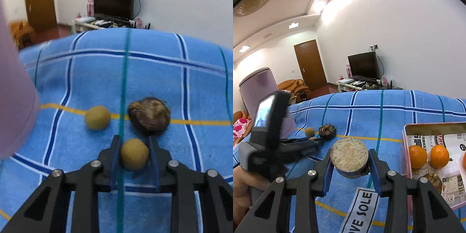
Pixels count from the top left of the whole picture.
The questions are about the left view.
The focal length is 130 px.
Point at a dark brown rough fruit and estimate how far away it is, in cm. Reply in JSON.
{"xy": [149, 116], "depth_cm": 12.1}
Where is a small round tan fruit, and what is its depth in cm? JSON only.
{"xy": [134, 154], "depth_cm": 9.7}
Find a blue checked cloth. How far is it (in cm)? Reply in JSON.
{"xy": [201, 88], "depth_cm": 15.8}
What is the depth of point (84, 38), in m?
0.159
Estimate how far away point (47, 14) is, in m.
2.346
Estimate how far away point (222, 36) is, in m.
0.835
